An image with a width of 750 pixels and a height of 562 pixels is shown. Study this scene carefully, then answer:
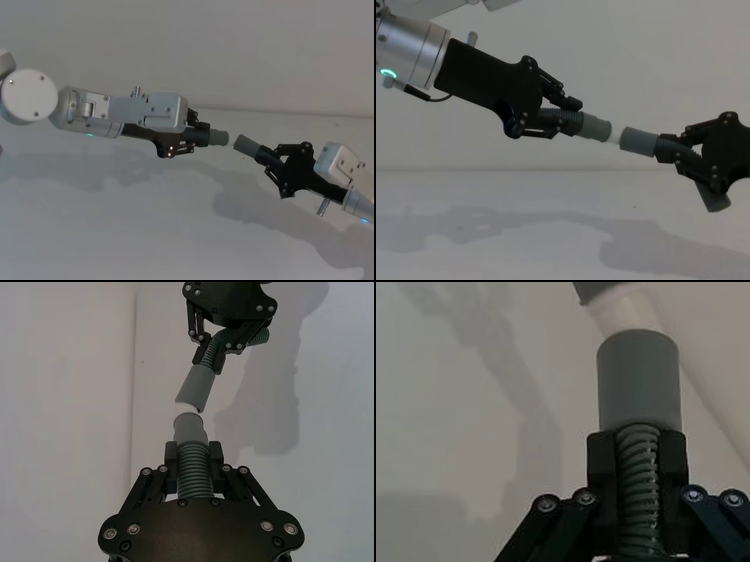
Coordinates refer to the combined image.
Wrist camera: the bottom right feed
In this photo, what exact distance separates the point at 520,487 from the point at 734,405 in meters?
0.234

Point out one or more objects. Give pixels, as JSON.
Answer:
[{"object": "collars", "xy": [639, 376]}]

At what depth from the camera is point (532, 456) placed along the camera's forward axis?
0.299 metres

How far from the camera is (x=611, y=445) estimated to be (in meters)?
0.159

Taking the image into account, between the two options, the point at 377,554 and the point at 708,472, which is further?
the point at 708,472

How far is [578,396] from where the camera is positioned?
0.341 meters

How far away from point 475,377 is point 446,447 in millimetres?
50

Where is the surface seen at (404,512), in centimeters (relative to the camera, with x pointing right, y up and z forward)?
(-7.4, -4.2, 26.4)

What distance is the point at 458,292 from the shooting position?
353 millimetres

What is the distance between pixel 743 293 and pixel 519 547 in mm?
364

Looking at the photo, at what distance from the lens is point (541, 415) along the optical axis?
0.318 metres

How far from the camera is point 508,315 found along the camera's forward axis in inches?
14.12

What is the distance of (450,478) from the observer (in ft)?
0.905

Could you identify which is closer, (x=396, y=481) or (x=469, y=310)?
(x=396, y=481)

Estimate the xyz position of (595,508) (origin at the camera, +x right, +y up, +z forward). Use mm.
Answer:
(9, -23, 146)

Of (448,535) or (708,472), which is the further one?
(708,472)

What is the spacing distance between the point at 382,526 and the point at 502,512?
5.6cm

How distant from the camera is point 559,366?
35.0 centimetres
